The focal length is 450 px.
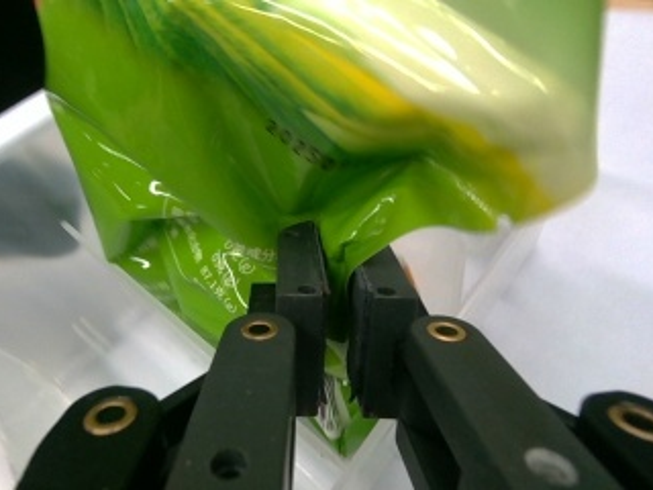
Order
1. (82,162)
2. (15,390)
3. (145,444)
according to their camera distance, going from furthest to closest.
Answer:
1. (15,390)
2. (82,162)
3. (145,444)

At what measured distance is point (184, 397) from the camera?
0.213 ft

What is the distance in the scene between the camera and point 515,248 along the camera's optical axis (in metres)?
0.189

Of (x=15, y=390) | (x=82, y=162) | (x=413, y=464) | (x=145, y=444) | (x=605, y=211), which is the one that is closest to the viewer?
(x=145, y=444)

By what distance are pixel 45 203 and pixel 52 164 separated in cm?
1.5

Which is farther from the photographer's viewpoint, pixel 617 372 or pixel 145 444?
pixel 617 372

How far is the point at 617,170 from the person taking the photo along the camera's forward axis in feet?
0.714

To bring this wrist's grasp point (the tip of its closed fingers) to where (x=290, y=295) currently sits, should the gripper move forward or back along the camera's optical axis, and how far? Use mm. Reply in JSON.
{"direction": "back", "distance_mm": 34}

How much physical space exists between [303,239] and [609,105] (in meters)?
0.230

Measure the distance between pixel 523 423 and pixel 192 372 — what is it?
155 mm

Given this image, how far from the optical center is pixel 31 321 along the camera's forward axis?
0.171 meters

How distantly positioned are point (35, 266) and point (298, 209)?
12.4 cm

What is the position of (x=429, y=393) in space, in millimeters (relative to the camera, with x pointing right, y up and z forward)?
(15, -21, 66)

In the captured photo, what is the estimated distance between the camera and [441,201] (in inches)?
3.44

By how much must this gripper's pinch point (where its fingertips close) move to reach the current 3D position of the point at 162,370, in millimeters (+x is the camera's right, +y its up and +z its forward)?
(-70, -48, 73)

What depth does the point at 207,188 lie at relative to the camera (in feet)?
0.356

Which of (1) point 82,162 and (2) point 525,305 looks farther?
(2) point 525,305

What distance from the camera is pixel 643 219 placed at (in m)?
0.197

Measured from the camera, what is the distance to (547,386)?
0.519 ft

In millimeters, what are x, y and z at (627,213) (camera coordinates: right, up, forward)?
(129, 14, 201)

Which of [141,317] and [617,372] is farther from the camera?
[141,317]

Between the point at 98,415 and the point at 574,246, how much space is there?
0.633 feet

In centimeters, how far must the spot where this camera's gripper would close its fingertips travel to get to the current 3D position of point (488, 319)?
9.3

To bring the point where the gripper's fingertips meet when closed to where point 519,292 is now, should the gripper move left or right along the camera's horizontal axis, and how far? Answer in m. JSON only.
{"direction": "right", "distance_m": 0.077}

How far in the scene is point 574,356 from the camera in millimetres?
164

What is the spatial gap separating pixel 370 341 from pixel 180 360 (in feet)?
0.436

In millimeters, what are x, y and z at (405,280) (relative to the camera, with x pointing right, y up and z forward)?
(14, -7, 84)
